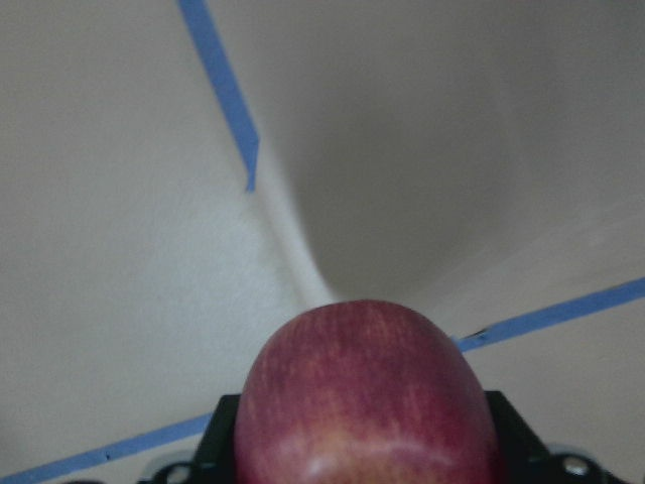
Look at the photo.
how much deeper in the frame is the spot at <618, 417> than the spot at <601, 112>
Report lengths in mm. Roughly is fine.
48
What distance separates the spot at <344, 428> from the camera in mm? Roughly is fine.
101
What's the range from the camera to the spot at <432, 124> in mm? Roughly is fine.
190
